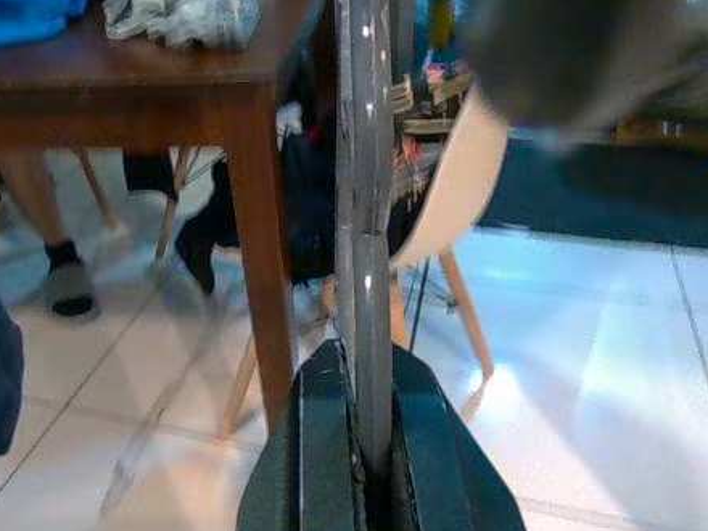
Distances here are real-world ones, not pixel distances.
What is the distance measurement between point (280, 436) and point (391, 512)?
0.61 inches

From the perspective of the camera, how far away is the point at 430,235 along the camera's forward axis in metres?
0.768

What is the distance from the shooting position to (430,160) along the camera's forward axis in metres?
0.789

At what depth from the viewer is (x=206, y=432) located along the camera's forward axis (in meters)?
1.198

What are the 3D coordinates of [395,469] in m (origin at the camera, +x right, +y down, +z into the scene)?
(0.005, 0.024, 0.078)

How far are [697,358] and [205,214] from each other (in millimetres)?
942

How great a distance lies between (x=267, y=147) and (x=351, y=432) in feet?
1.858

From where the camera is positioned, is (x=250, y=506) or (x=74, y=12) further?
(x=74, y=12)

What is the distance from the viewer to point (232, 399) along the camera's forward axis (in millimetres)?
1218

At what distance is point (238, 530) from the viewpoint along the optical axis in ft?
0.234

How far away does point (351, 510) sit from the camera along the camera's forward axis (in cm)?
6.9

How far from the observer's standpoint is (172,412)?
124.0 cm

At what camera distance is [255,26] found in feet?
2.385

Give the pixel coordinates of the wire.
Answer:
[364, 168]

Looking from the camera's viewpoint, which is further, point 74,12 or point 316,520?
point 74,12

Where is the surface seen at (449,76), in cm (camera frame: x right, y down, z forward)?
(11.4, -23.1, 82.5)
